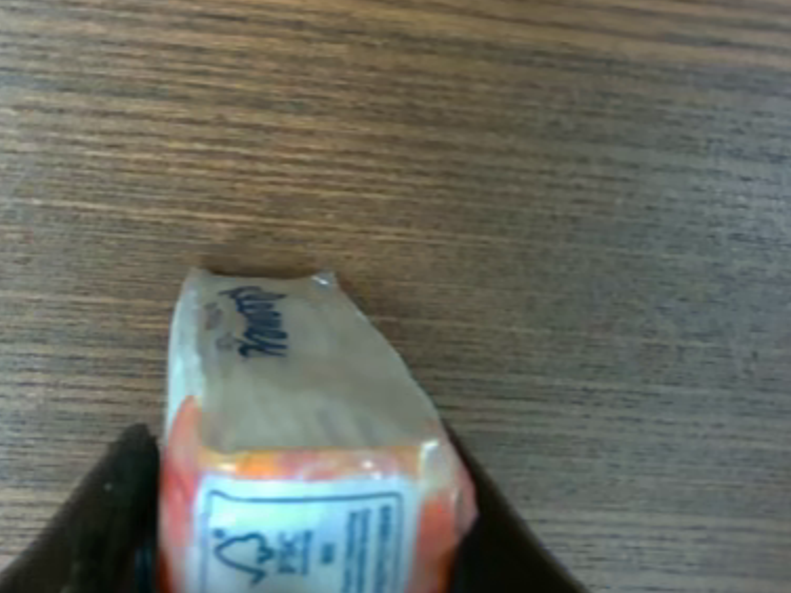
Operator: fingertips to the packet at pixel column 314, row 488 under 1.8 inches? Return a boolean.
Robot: true
